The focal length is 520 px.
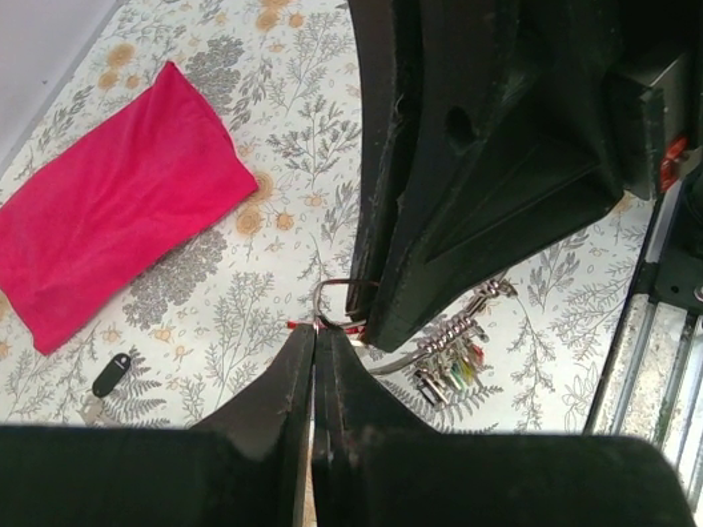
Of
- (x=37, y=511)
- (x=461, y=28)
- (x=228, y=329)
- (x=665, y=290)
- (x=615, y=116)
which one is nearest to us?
(x=37, y=511)

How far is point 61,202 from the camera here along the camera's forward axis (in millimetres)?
560

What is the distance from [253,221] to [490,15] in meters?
0.473

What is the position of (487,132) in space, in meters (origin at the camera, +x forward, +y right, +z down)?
(0.099, 0.026, -0.025)

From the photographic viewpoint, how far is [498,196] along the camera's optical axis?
5.18 inches

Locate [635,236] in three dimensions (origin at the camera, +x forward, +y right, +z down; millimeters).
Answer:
(464, 249, -24)

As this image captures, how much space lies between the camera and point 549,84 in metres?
0.110

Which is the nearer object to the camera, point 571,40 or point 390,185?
point 571,40

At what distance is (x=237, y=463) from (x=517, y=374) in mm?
430

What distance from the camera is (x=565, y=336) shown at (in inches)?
17.38

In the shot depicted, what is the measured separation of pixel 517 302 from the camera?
0.459 metres

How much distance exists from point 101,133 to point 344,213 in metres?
0.320

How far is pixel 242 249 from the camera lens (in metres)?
0.525

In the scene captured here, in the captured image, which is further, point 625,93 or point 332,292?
point 332,292

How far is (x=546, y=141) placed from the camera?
5.13 inches

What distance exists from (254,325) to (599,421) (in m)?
0.306

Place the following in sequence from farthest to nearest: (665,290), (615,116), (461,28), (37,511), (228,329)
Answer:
(228,329), (665,290), (615,116), (461,28), (37,511)

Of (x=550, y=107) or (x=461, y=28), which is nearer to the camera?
(x=461, y=28)

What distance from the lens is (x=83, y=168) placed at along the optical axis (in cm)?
58.0

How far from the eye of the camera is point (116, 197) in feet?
1.826

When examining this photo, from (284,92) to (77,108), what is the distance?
0.914 feet

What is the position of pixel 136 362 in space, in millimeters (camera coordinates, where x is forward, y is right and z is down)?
(498, -212, 98)

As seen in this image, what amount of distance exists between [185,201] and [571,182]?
466 millimetres
